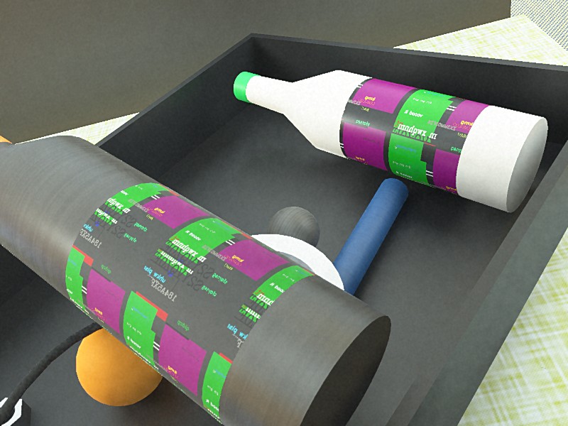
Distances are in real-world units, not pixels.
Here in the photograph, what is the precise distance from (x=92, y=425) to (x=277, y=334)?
0.714ft

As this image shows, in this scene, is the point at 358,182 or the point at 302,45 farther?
the point at 302,45

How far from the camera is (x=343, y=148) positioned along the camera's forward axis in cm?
49.8

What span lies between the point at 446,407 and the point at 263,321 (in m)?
0.13

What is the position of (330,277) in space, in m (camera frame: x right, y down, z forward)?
(0.031, 0.043, 0.370)

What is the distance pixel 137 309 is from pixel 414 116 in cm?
27.7

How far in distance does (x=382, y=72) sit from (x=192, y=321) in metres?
0.40

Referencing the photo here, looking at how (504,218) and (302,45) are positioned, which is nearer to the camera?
(504,218)

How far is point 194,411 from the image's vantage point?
1.248 feet

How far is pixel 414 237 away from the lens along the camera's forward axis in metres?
0.46

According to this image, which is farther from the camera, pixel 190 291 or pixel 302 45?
pixel 302 45

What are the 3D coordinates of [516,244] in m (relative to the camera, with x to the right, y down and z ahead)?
(0.138, 0.019, 0.331)

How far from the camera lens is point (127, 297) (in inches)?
10.99

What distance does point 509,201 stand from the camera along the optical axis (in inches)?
16.74

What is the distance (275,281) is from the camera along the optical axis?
0.27m

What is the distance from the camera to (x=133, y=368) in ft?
1.19

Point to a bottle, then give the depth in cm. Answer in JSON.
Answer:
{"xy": [411, 132], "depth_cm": 44.7}

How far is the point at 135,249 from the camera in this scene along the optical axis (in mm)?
284
